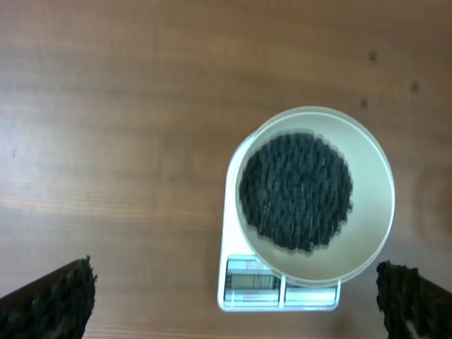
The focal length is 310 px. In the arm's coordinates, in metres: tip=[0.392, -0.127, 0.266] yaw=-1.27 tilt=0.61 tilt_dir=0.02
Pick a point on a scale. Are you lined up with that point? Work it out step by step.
Scale: at (255, 290)
Spot straight below the gripper: (196, 227)
Offset right in the picture ≈ 0.069 m
Offset up in the picture ≈ -0.072 m
Picture right, in the arm's axes = (cos(yaw), sin(yaw)) = (cos(-1.27), sin(-1.27)) = (0.296, -0.955)
Picture up, in the arm's axes = (-sin(yaw), cos(yaw)) = (0.955, 0.296)
Move = offset right × picture right + offset up × picture up = 0.069 × (0.296, -0.955) + (-0.072) × (0.955, 0.296) = (-0.048, -0.087) m
Target = tip + move = (0.392, -0.127) + (-0.048, -0.087) = (0.344, -0.214) m
Length of the move = √((-0.048)² + (-0.087)²) = 0.099 m
Lined up (within 0.02 m)? 0.099 ≥ 0.02, so no
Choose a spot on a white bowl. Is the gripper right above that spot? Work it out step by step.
White bowl: at (337, 262)
Spot straight below the gripper: (196, 227)
Offset right in the picture ≈ 0.136 m
Offset up in the picture ≈ -0.031 m
Picture right, in the arm's axes = (cos(yaw), sin(yaw)) = (cos(-1.27), sin(-1.27)) = (0.296, -0.955)
Picture up, in the arm's axes = (-sin(yaw), cos(yaw)) = (0.955, 0.296)
Move = offset right × picture right + offset up × picture up = 0.136 × (0.296, -0.955) + (-0.031) × (0.955, 0.296) = (0.011, -0.139) m
Target = tip + move = (0.392, -0.127) + (0.011, -0.139) = (0.403, -0.266) m
Length of the move = √(0.011² + (-0.139)²) = 0.139 m
Lined up (within 0.02 m)? 0.139 ≥ 0.02, so no
